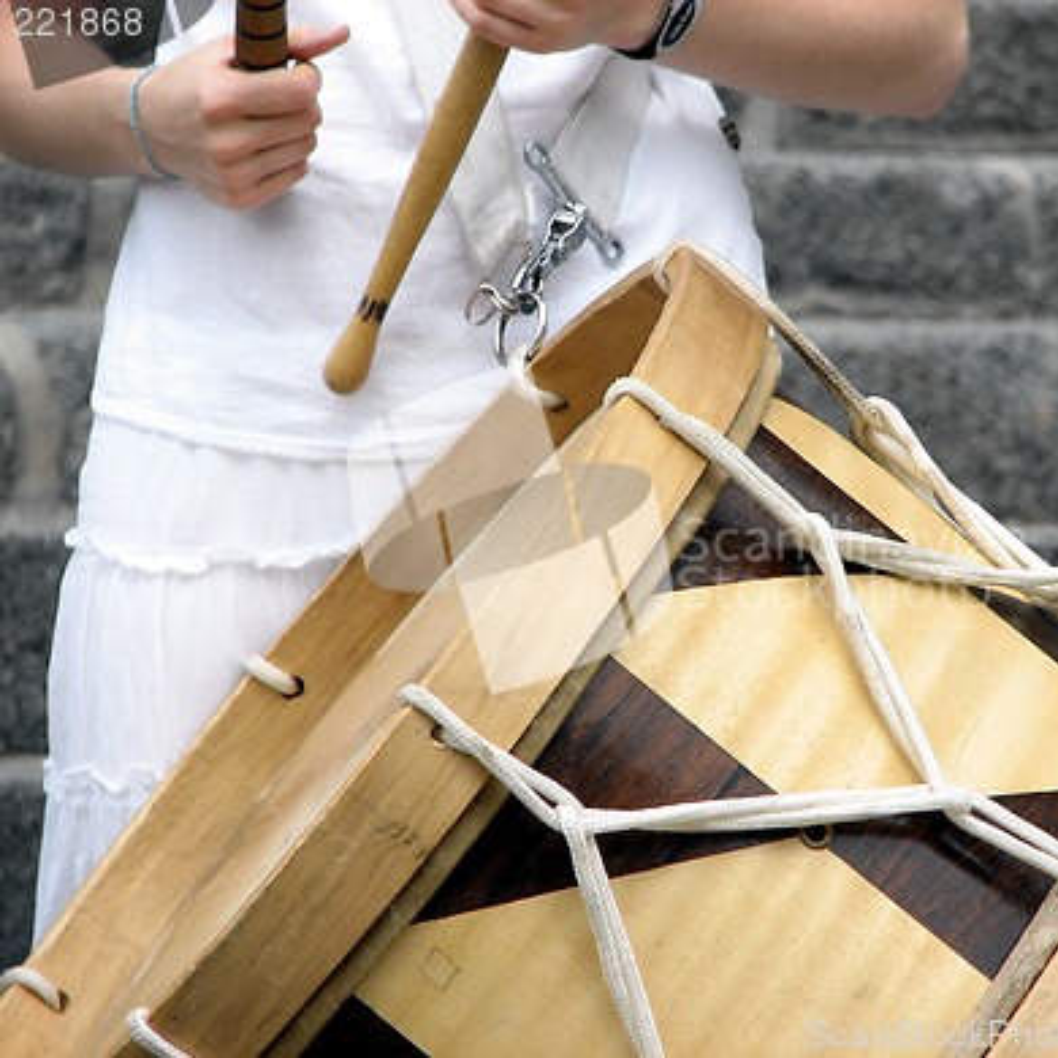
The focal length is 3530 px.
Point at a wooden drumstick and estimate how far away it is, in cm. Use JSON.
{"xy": [416, 204], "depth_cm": 174.6}
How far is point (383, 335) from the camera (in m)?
1.816
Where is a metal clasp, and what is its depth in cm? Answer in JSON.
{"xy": [541, 261], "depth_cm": 181.0}
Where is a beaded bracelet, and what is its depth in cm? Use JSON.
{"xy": [136, 120], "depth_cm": 183.2}
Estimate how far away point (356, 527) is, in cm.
183.8
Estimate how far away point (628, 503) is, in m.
1.630
